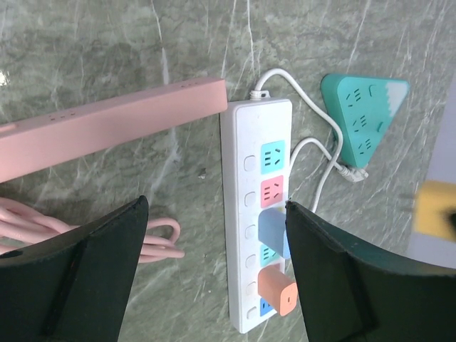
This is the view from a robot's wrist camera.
the fingertips are the origin. camera axes are x right, y down, z forward. where is the plug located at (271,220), in mm? (55, 35, 160)
